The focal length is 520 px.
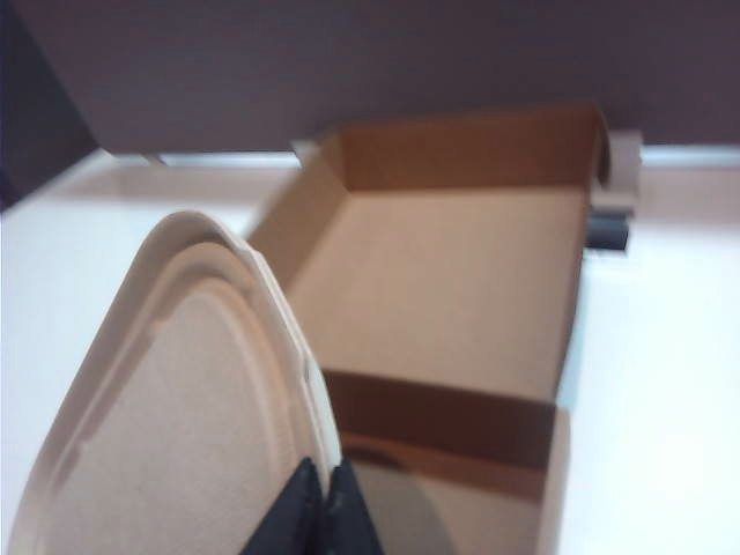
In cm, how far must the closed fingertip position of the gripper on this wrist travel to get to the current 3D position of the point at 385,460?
24.2

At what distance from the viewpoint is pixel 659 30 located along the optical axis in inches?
15.93

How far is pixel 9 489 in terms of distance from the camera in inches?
15.16

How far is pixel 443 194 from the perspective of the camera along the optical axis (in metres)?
0.417

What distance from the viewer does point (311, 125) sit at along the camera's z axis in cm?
62.1

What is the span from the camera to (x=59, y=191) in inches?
33.44

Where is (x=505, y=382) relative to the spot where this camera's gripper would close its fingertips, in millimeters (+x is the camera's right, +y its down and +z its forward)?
(76, 18, 178)

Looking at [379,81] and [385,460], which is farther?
[379,81]

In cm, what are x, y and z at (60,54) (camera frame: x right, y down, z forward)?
(-43.8, -30.7, 73.1)

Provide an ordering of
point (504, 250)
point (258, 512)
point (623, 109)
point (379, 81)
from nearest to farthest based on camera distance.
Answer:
point (258, 512)
point (504, 250)
point (623, 109)
point (379, 81)

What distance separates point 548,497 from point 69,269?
592 mm

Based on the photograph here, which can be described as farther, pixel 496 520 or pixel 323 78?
pixel 323 78

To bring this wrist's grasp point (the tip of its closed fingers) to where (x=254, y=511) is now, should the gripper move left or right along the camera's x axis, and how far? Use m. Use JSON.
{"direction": "left", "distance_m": 0.018}

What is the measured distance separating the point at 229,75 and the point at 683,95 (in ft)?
1.553

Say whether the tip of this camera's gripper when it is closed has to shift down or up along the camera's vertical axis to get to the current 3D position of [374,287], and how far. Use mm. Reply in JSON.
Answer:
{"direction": "up", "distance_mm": 29}

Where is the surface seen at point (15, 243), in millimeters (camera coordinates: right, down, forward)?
(-504, -45, 737)

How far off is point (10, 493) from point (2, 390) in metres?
0.135

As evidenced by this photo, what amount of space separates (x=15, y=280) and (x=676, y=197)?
73.1 centimetres

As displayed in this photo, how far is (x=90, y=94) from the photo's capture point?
766 millimetres

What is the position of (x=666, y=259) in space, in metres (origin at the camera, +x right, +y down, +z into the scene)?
(0.219, -0.012, 0.400)

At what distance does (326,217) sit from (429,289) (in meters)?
0.122

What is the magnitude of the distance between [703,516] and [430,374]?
14.9cm

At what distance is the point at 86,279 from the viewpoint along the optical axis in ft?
1.984

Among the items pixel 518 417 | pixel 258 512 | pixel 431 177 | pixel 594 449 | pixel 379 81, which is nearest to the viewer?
pixel 258 512

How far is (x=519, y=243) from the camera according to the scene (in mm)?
352

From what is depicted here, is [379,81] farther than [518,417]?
Yes

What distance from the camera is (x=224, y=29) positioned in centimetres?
57.5
